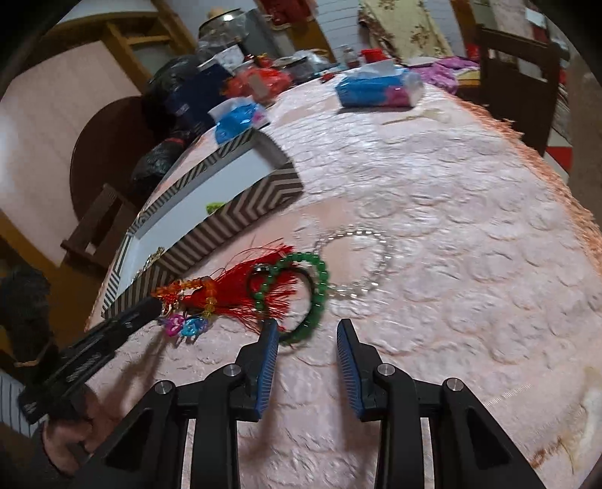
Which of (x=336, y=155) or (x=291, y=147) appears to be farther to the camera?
(x=291, y=147)

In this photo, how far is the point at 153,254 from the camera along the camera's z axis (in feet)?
1.01

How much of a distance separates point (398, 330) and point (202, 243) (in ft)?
0.67

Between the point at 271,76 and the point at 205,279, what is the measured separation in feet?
2.38

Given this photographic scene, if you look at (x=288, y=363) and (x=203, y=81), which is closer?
(x=288, y=363)

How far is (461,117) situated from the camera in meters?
0.21

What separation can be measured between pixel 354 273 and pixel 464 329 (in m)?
0.08

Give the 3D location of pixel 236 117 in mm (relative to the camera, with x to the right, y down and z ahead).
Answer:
(-152, -346, 438)

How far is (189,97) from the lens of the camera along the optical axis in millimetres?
646

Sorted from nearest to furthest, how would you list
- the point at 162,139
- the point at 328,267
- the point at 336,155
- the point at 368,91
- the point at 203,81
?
1. the point at 328,267
2. the point at 336,155
3. the point at 368,91
4. the point at 203,81
5. the point at 162,139

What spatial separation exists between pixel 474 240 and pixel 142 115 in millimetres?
1739

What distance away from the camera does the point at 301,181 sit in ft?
0.74

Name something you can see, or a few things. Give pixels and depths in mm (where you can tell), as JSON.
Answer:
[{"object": "round table", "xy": [452, 210], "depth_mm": 147}, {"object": "clear bead bracelet", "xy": [361, 259]}, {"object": "green bead bracelet", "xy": [308, 297]}]

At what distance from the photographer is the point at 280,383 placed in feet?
0.43

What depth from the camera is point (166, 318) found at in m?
0.21

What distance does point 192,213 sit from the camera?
0.33m

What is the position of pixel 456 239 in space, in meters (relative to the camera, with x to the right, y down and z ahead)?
(0.106, -0.019, 0.134)

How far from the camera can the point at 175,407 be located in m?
0.06
